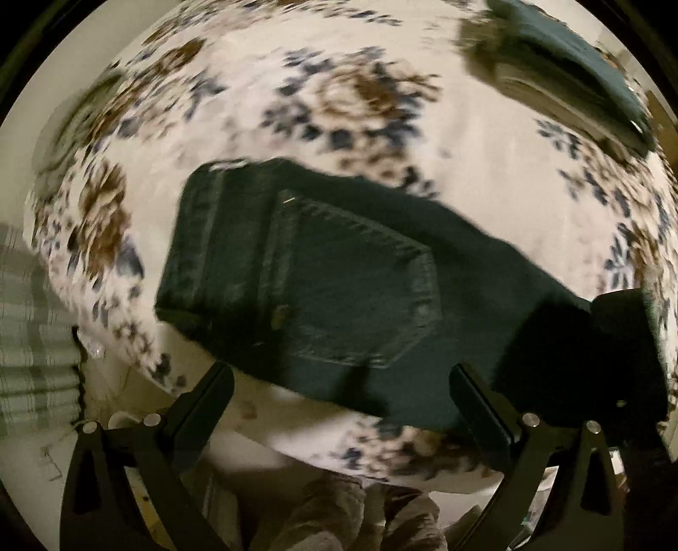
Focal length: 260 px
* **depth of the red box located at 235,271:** Can't see any red box.
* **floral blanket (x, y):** 339,85
